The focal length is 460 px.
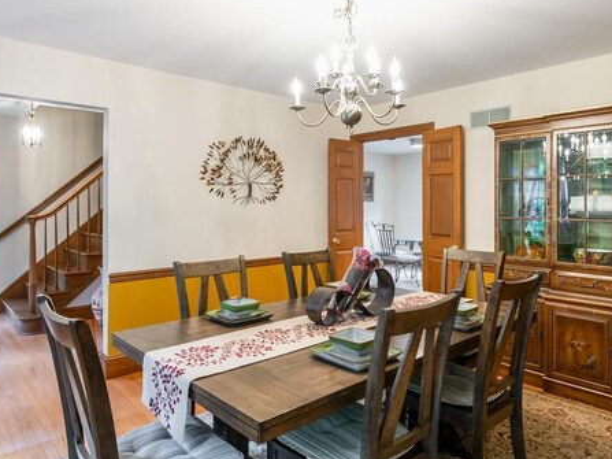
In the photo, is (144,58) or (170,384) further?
(144,58)

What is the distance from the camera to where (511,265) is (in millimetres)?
3618

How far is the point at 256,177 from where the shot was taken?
177 inches

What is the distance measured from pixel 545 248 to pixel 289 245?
2392mm

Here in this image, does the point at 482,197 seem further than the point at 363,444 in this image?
Yes

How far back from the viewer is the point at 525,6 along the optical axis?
252 cm

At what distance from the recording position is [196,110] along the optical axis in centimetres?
404

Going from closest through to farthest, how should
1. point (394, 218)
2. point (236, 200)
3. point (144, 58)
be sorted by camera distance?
point (144, 58)
point (236, 200)
point (394, 218)

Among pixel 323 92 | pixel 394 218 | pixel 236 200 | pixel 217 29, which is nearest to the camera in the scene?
pixel 323 92

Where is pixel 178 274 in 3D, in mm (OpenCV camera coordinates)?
(-704, 247, 2542)

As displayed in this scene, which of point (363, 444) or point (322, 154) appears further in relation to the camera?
point (322, 154)

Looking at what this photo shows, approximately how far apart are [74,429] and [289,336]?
894 millimetres

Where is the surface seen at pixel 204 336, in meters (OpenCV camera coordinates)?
(-0.46, 0.48, 2.10)

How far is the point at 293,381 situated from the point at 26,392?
2782mm

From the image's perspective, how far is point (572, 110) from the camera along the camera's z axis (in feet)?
11.0

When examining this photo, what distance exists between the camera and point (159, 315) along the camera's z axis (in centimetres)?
394

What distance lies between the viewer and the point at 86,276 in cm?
532

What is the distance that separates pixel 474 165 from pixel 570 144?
0.91m

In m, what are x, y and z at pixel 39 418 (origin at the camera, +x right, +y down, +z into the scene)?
(-1.72, 1.21, 3.00)

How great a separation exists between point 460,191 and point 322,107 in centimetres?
182

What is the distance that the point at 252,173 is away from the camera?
4.46m

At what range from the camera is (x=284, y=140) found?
4.69 m

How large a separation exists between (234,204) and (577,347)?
9.86 ft
